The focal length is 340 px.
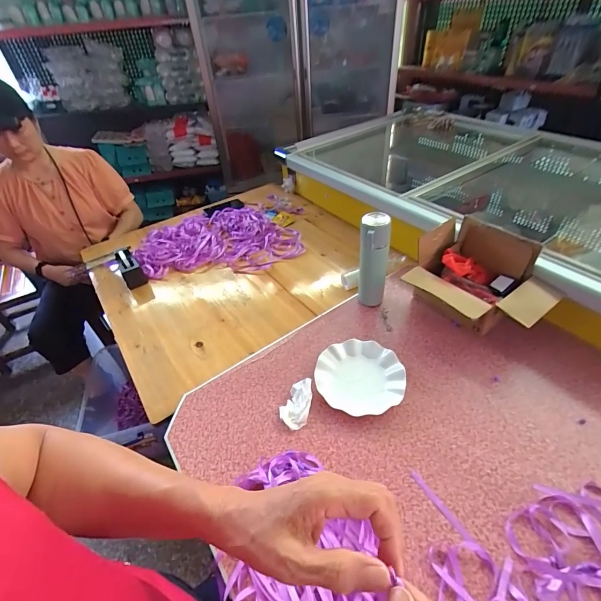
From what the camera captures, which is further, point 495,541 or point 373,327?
point 373,327

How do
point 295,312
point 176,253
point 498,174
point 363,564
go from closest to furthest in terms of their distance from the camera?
point 363,564 < point 295,312 < point 176,253 < point 498,174

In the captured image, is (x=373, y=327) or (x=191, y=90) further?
(x=191, y=90)

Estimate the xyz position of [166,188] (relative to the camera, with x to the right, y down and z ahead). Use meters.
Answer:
(-0.958, -0.798, 2.405)

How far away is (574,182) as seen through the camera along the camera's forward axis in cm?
169.8

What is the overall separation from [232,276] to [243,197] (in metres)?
0.49

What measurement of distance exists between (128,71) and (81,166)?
1339 mm

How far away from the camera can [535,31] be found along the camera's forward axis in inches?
54.55

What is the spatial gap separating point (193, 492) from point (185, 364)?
564 mm

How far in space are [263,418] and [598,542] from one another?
54.9 centimetres

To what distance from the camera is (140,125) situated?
224.0 cm

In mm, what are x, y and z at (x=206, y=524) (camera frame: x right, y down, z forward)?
(-74, 175, 264)

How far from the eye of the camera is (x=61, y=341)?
4.907 feet

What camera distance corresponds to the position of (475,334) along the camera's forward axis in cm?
77.2

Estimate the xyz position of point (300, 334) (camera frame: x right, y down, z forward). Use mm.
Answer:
(1, 84, 829)

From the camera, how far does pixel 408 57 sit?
1918 millimetres

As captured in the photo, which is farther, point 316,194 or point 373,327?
point 316,194

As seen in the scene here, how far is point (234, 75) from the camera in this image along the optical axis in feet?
6.63

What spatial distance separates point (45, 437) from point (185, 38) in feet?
7.96

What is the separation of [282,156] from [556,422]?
1.22 metres

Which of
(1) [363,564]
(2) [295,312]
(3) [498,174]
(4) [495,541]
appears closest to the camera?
(1) [363,564]

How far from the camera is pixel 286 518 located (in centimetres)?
23.8

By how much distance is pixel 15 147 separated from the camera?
114.2cm
